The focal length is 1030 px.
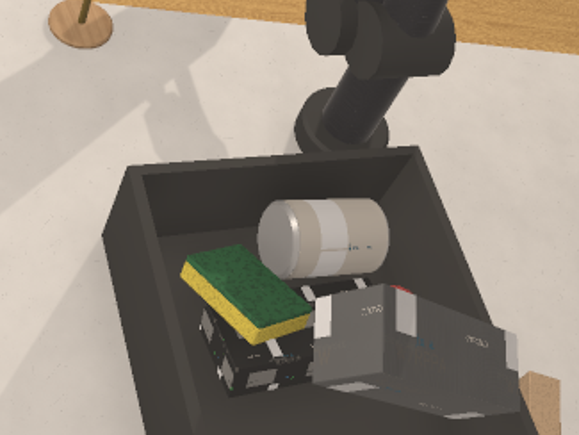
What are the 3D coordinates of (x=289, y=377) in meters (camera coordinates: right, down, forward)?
(0.001, 0.142, 0.948)

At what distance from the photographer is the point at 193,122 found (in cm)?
111.6

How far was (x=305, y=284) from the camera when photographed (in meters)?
1.051

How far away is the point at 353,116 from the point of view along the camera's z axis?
1086 mm

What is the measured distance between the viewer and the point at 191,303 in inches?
39.34

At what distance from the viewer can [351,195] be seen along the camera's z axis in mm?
1070

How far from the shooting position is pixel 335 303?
805 mm

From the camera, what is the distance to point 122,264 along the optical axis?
0.953 m

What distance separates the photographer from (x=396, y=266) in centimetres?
108.2

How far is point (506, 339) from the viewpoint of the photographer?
2.946ft
